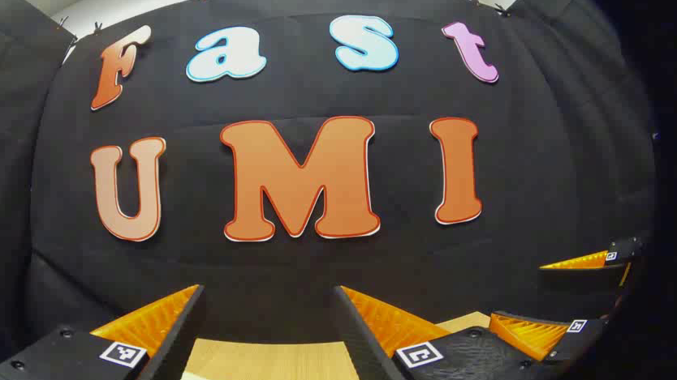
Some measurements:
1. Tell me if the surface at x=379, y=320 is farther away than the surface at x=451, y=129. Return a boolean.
false
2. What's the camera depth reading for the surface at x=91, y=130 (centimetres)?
52.0cm
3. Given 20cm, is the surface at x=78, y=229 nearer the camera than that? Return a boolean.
false
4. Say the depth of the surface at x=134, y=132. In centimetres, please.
55.0cm
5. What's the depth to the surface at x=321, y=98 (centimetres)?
65.2cm
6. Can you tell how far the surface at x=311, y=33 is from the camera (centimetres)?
64.8cm
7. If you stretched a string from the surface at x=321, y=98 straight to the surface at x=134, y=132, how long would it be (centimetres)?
54.8cm
